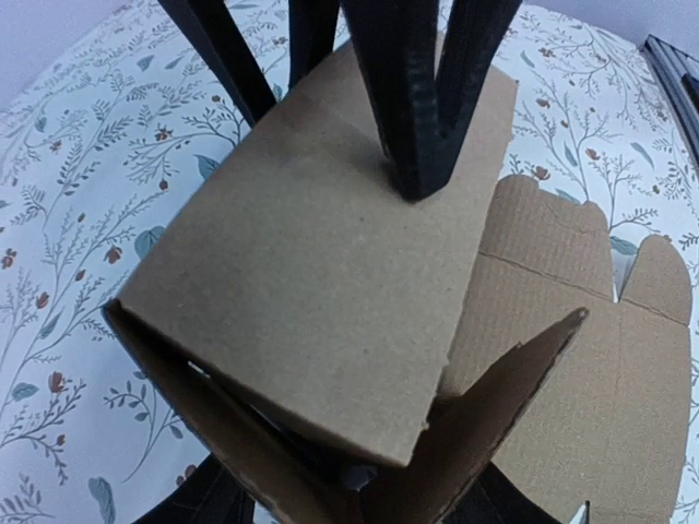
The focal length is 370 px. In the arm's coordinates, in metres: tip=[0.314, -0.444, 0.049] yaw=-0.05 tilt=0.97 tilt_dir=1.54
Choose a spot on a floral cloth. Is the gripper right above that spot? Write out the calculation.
Floral cloth: at (117, 133)
Going straight down, the gripper lands at: (347, 448)
Gap right in the picture ≈ -0.175 m
Gap up in the picture ≈ 0.196 m
Picture right, in the arm's axes = (cos(yaw), sin(yaw)) = (cos(-0.05), sin(-0.05)) = (0.999, -0.050)
Picture up, in the arm's axes = (-sin(yaw), cos(yaw)) = (0.050, 0.999)
Move = gap right * picture right + gap up * picture up = -0.175 * (0.999, -0.050) + 0.196 * (0.050, 0.999) = (-0.165, 0.205) m
Target = tip + move = (0.314, -0.444) + (-0.165, 0.205) = (0.149, -0.239) m
Length of the move = sqrt((-0.165)^2 + 0.205^2) = 0.263 m
Lined up (within 0.02 m)? 0.263 >= 0.02, so no
